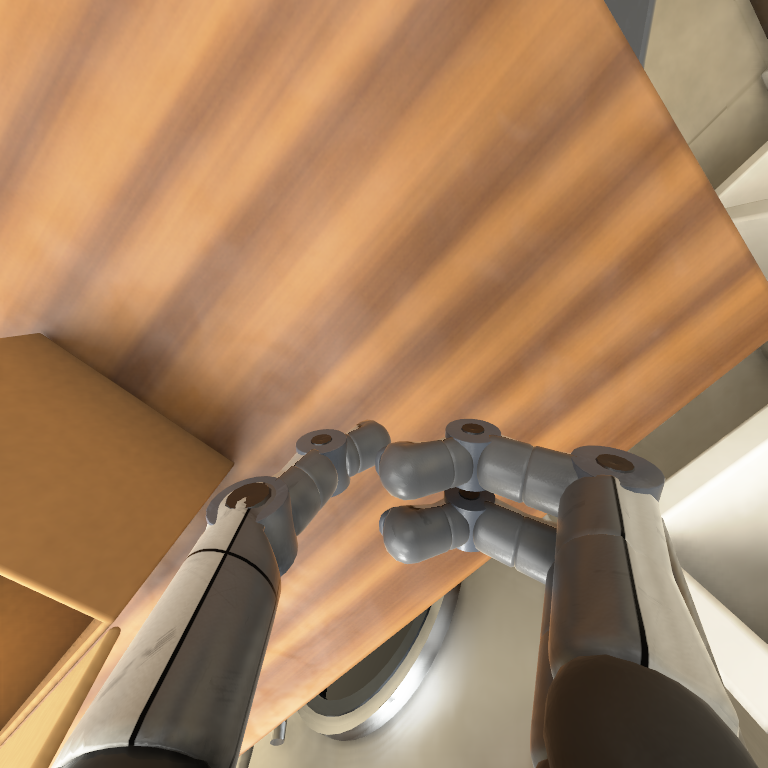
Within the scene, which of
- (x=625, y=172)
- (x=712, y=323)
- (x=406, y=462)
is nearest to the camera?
(x=406, y=462)

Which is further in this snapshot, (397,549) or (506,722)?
(506,722)

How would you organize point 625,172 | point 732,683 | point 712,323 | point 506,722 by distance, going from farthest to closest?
point 506,722
point 732,683
point 712,323
point 625,172

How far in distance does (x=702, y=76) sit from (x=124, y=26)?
139.0cm

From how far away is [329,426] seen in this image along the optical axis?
0.636 feet

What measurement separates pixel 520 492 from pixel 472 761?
0.45 m

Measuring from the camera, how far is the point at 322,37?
0.440 feet

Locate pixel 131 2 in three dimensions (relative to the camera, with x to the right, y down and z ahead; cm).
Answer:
(-10.9, -16.5, 12.8)

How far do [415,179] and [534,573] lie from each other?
0.573 ft

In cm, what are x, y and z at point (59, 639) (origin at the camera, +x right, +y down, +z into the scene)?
(-20.6, 16.2, 18.8)

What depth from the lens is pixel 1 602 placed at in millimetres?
182

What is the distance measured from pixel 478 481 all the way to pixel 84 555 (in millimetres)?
147

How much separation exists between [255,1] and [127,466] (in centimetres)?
22.1

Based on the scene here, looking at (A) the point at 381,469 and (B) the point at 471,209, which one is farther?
(B) the point at 471,209

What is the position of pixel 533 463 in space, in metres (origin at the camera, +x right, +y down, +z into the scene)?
(0.037, 0.020, 0.074)

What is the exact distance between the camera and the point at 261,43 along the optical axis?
13.4 centimetres

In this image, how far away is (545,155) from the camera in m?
0.15

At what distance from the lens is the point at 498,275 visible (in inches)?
6.67

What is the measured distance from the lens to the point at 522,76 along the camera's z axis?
0.465ft

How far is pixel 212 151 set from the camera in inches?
5.73

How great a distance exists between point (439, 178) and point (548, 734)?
18.9 centimetres

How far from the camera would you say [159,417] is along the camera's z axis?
0.597 ft

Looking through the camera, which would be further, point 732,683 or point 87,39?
point 732,683
